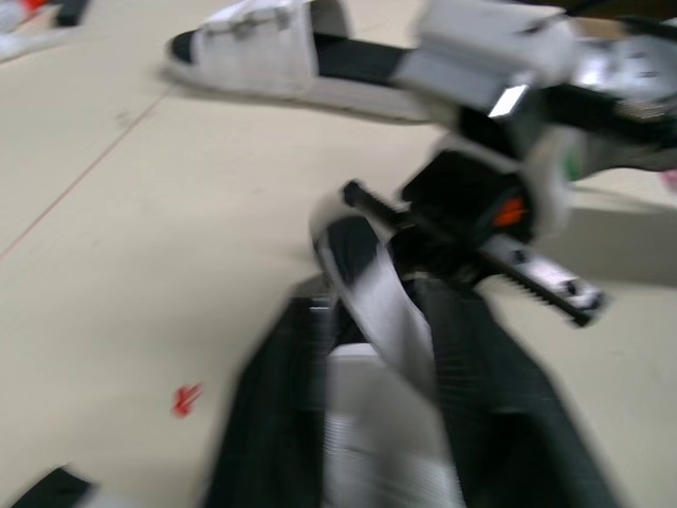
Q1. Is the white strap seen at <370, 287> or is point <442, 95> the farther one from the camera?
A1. point <442, 95>

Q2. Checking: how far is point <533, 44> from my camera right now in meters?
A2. 0.110

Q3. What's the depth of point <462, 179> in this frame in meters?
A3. 0.160

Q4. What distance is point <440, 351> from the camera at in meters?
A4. 0.075

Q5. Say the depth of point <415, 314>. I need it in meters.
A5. 0.085

